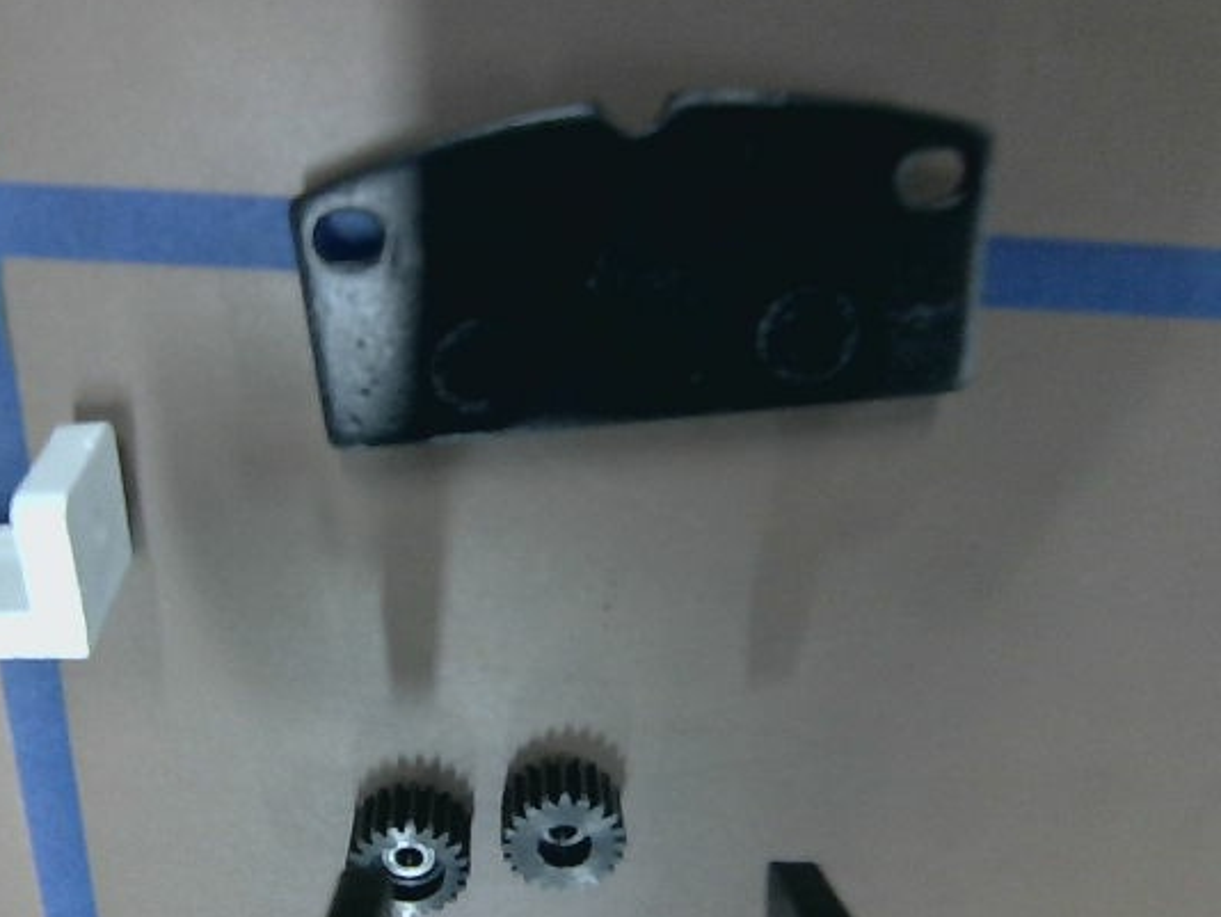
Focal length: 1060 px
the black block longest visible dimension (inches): 4
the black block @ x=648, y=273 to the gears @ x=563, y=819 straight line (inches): 4
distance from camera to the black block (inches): 5
